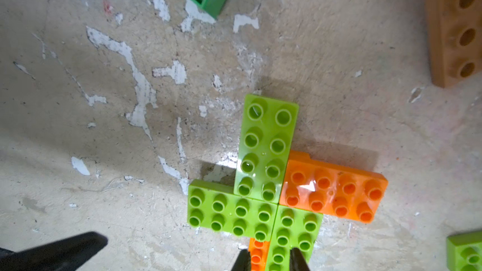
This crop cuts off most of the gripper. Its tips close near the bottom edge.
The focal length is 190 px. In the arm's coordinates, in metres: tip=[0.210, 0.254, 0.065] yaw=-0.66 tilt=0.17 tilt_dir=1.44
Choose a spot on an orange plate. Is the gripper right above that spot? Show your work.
Orange plate: pixel (324, 188)
Going straight down, the gripper lands at: (274, 211)
Gap right in the picture ≈ 0.031 m
Gap up in the picture ≈ 0.022 m
Picture right, in the arm's axes = (cos(yaw), sin(yaw)) = (cos(-0.66), sin(-0.66)) = (0.790, -0.613)
Picture up, in the arm's axes = (-sin(yaw), cos(yaw)) = (0.613, 0.790)
Move = gap right · picture right + gap up · picture up = 0.031 · (0.790, -0.613) + 0.022 · (0.613, 0.790) = (0.038, -0.002) m
Target = tip + move = (0.210, 0.254) + (0.038, -0.002) = (0.248, 0.252) m
Distance to move = √(0.038² + (-0.002)²) = 0.038 m
Lined up (within 0.02 m)? 0.038 ≥ 0.02, so no
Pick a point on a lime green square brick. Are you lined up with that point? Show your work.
Lime green square brick: pixel (219, 211)
Going straight down, the gripper lands at: (274, 211)
Gap right in the picture ≈ -0.038 m
Gap up in the picture ≈ 0.001 m
Picture right, in the arm's axes = (cos(yaw), sin(yaw)) = (cos(-0.66), sin(-0.66)) = (0.790, -0.613)
Picture up, in the arm's axes = (-sin(yaw), cos(yaw)) = (0.613, 0.790)
Move = gap right · picture right + gap up · picture up = -0.038 · (0.790, -0.613) + 0.001 · (0.613, 0.790) = (-0.029, 0.024) m
Target = tip + move = (0.210, 0.254) + (-0.029, 0.024) = (0.181, 0.278) m
Distance to move = √((-0.029)² + 0.024²) = 0.038 m
Lined up (within 0.02 m)? 0.038 ≥ 0.02, so no
